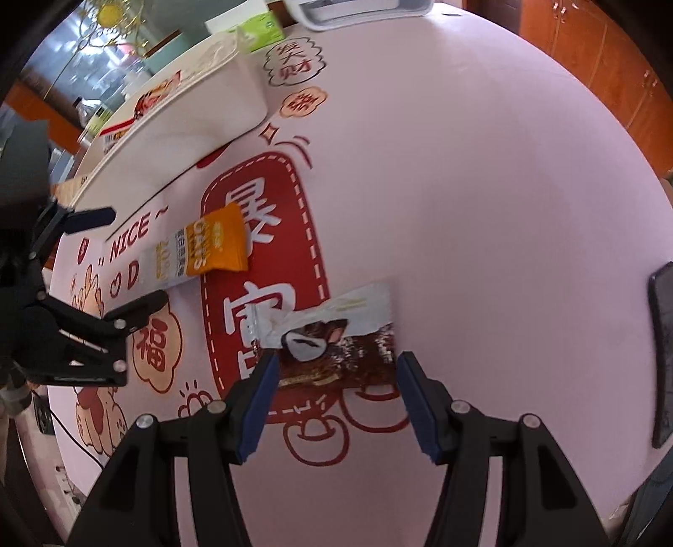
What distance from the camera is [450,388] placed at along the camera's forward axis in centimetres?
11.9

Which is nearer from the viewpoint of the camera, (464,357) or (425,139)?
(464,357)

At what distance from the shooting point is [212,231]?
156 millimetres

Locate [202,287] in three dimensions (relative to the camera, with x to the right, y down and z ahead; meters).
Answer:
(-0.101, -0.001, 0.173)

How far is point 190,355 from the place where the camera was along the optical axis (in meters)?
0.161

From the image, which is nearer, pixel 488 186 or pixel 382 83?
pixel 488 186

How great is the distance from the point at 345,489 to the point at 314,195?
189mm

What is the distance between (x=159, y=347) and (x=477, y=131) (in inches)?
12.19

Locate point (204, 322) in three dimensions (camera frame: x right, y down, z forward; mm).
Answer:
(-94, 23, 165)

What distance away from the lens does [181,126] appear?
0.164 metres

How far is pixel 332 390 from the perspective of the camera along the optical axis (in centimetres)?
13.3

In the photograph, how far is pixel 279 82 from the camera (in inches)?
9.01

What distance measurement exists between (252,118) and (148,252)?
0.153m

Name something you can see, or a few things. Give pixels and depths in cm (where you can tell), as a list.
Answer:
- oat bar (198, 253): 15.8 cm
- green box (261, 32)

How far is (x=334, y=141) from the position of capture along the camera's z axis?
178 millimetres

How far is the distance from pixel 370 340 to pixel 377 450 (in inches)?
2.48

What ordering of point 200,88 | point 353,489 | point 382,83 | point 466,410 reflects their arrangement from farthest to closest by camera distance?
point 382,83 → point 200,88 → point 353,489 → point 466,410

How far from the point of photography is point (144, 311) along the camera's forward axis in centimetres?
13.1
